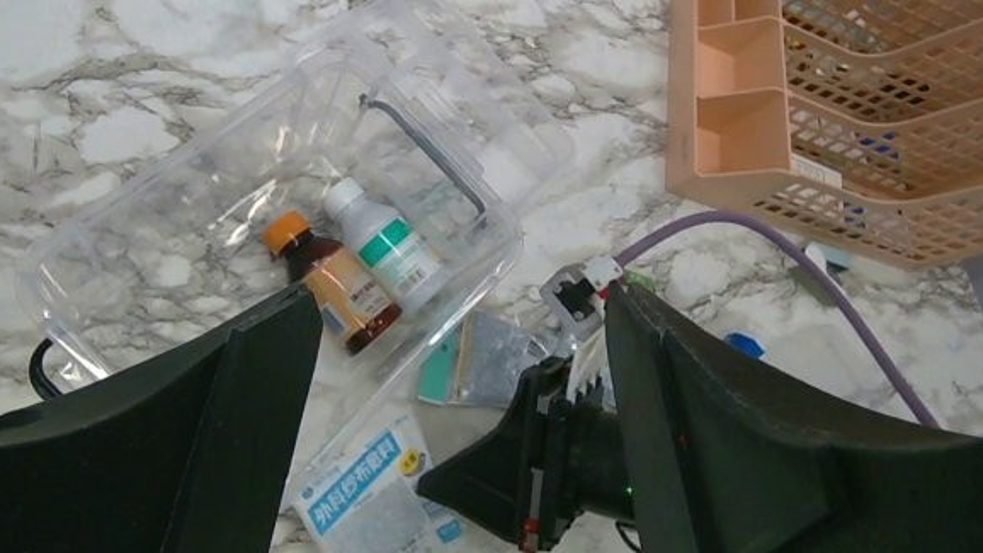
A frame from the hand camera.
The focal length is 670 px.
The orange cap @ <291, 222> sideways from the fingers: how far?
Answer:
Maybe 4.7 inches to the left.
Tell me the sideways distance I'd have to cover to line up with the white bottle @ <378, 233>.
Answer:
It's 2.6 inches to the left.
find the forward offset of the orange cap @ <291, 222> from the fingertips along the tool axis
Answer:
Estimated 7.5 inches.
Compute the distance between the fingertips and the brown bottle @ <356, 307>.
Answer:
11.1 inches in a straight line.
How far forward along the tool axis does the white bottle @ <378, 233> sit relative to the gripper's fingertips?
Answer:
Around 7.5 inches forward.
